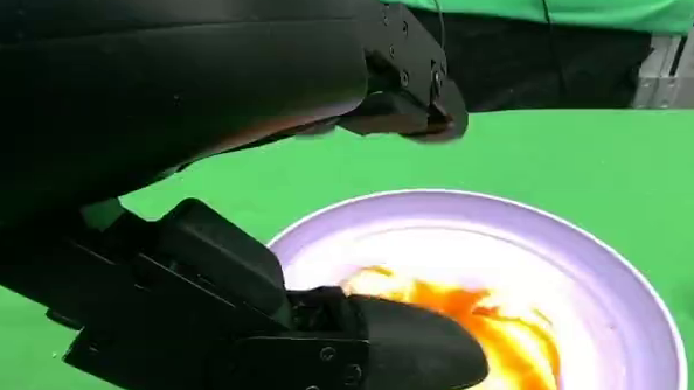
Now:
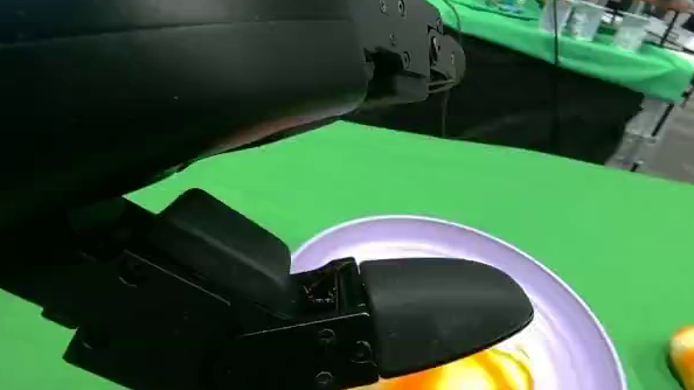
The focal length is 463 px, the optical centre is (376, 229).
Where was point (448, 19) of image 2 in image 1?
[425, 1]
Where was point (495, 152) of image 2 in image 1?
[494, 118]
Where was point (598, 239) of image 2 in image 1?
[623, 183]
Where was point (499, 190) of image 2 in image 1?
[502, 154]
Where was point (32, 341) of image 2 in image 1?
out of view
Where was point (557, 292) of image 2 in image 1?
[578, 243]
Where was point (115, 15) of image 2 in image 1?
on the gripper
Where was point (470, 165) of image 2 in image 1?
[466, 135]
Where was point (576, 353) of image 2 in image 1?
[613, 309]
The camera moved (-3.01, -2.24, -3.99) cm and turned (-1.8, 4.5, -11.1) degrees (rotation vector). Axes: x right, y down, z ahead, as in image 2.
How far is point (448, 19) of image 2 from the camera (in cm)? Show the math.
Same point in image 1: (425, 1)
Lens distortion: small
Corrected for the turn = (425, 1) rotated by (1.8, -4.5, 11.1) degrees = (434, -5)
Parallax in y = -5 − 19 = -24 px
Pixels from centre = -5 − 229 = -234 px
Depth = (focal length × move down − pixels from centre × move ahead) / parallax = (463 × (-2.24) − (-234) × (-3.99)) / (-24) = (-1037.12 − 933.66) / (-24) = -1970.78 / (-24) = 82.1 cm
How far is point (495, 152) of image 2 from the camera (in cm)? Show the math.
Same point in image 1: (494, 118)
Lens distortion: small
Corrected for the turn = (494, 118) rotated by (1.8, -4.5, 11.1) degrees = (477, 126)
Parallax in y = 126 − 152 = -26 px
Pixels from centre = 126 − 229 = -103 px
Depth = (focal length × move down − pixels from centre × move ahead) / parallax = (463 × (-2.24) − (-103) × (-3.99)) / (-26) = (-1037.12 − 410.97) / (-26) = -1448.09 / (-26) = 55.7 cm
